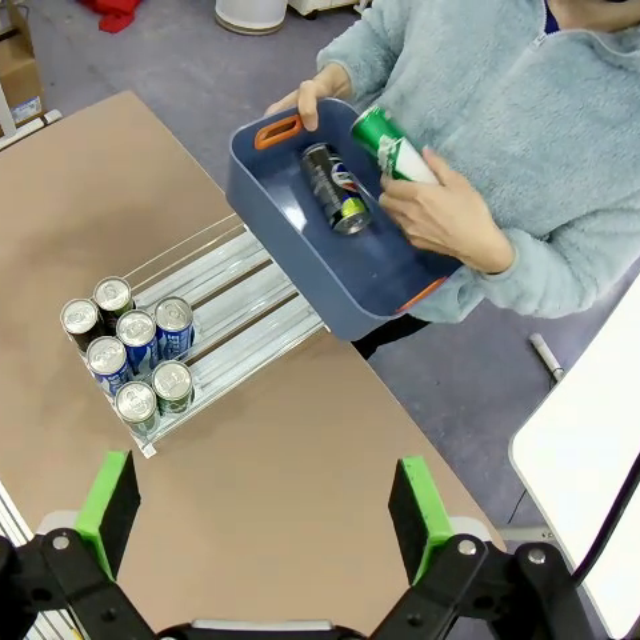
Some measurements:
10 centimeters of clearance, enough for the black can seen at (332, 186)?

Yes.

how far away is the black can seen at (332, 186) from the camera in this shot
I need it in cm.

Roughly 61.2 centimeters.

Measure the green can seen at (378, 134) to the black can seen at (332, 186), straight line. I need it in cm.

Roughly 9.4 centimeters.

